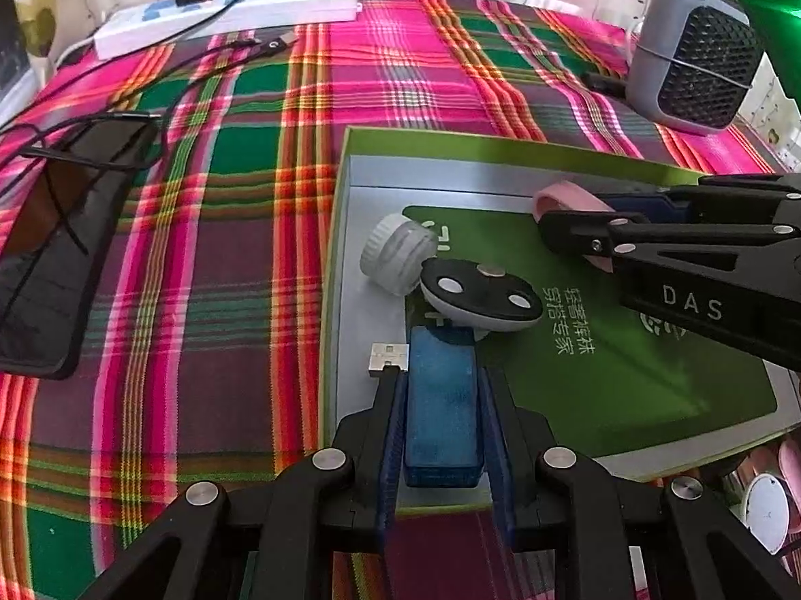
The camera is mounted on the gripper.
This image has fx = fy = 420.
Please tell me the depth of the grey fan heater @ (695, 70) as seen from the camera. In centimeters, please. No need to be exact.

Relative to the camera, the grey fan heater @ (695, 70) sits at a depth of 25 cm.

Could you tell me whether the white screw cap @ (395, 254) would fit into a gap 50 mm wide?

Yes.

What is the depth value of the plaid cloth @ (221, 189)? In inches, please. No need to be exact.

Seen from the camera, the plaid cloth @ (221, 189) lies at a depth of 7 in.

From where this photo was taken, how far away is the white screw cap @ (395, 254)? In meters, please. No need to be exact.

From the viewpoint of this photo, the white screw cap @ (395, 254) is 0.15 m away.

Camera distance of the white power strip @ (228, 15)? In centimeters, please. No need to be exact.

The white power strip @ (228, 15) sits 28 cm from the camera.

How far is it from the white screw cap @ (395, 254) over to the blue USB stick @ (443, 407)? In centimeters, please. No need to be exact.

The actual distance between the white screw cap @ (395, 254) and the blue USB stick @ (443, 407) is close to 6 cm.

